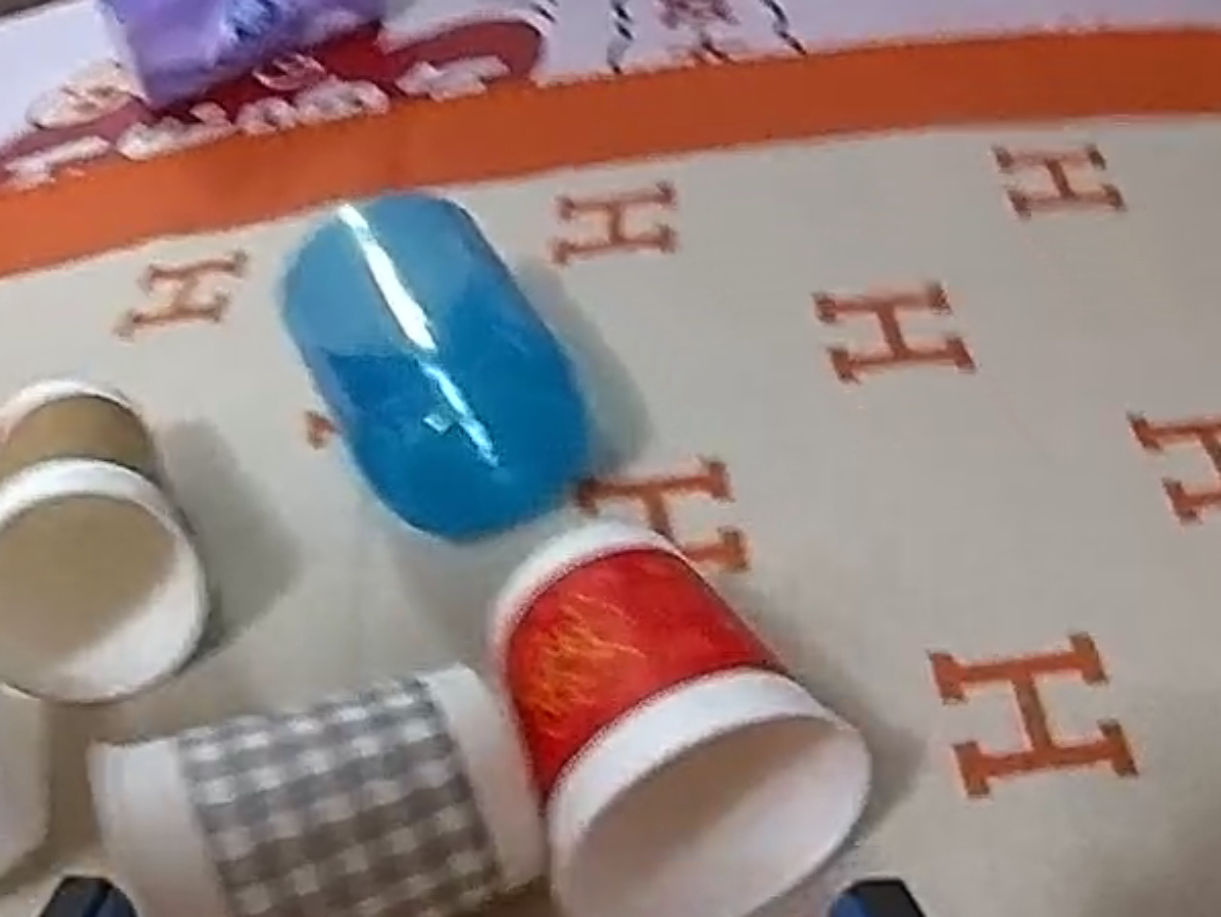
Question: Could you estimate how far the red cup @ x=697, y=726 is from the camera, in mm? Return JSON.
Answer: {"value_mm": 235}

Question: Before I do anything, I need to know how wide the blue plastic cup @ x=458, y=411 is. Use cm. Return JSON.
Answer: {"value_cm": 6.8}

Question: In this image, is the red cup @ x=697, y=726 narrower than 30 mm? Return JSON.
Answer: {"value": false}

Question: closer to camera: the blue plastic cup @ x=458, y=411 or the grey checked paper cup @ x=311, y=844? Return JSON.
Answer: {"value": "grey checked paper cup"}

